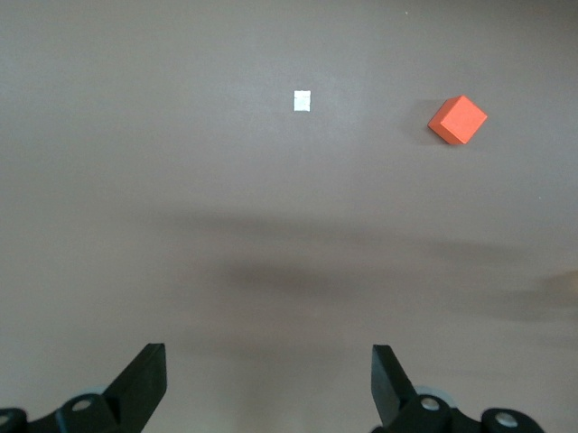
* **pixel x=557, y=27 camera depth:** 51.0 cm
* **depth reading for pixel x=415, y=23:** 50.6 cm
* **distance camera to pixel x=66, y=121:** 52.6 cm
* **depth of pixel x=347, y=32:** 50.7 cm
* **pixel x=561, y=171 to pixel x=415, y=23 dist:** 32.8 cm
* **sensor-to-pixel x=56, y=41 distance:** 50.4 cm
